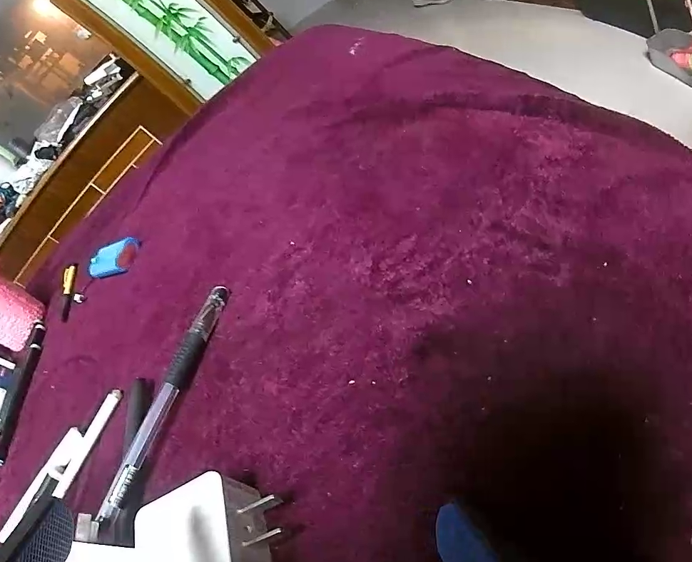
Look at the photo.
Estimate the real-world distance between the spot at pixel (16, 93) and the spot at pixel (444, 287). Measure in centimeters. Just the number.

135.0

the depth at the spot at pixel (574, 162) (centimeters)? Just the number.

15.5

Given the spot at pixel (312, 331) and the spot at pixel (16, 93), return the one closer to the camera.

spot at pixel (312, 331)

